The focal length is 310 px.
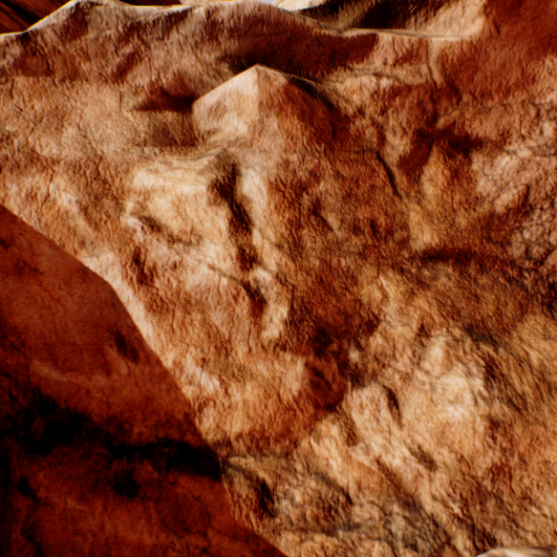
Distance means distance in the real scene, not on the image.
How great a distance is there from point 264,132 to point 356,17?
101 inches

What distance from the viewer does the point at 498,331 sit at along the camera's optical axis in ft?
15.5

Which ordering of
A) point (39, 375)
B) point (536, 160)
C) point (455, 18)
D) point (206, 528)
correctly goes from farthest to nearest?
1. point (536, 160)
2. point (455, 18)
3. point (39, 375)
4. point (206, 528)

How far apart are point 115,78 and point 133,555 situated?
6112 mm

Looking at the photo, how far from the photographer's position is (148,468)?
361 centimetres

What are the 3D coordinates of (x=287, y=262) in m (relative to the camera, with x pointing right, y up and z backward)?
(0.12, 0.23, -4.12)

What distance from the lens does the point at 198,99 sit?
4565 millimetres

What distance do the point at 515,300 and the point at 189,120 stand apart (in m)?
5.97

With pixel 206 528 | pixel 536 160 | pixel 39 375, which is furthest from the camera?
pixel 536 160

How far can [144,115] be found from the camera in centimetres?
454

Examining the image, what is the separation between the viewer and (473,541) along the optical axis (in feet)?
13.4

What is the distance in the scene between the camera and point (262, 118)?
411 centimetres

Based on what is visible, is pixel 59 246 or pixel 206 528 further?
pixel 59 246

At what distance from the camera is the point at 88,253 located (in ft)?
13.1

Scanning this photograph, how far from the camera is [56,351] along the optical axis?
381cm

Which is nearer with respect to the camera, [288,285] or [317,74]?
[288,285]

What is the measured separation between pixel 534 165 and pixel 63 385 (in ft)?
24.0

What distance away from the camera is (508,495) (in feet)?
13.8

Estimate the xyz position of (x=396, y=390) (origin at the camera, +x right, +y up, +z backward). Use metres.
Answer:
(1.67, -1.57, -4.37)

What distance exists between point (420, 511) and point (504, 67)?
20.7 feet

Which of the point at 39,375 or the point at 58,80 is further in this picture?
the point at 58,80

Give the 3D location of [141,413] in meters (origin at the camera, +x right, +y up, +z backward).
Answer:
(-1.68, -1.65, -3.85)

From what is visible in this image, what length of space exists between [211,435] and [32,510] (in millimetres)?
1877
